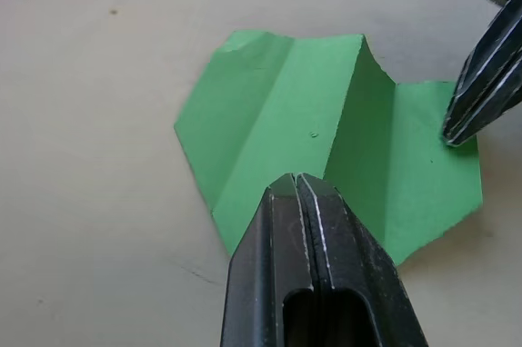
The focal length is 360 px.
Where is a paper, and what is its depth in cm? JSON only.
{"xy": [279, 104], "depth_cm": 16.0}
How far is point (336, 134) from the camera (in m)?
0.138
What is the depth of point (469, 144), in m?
0.163
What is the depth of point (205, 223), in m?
0.145
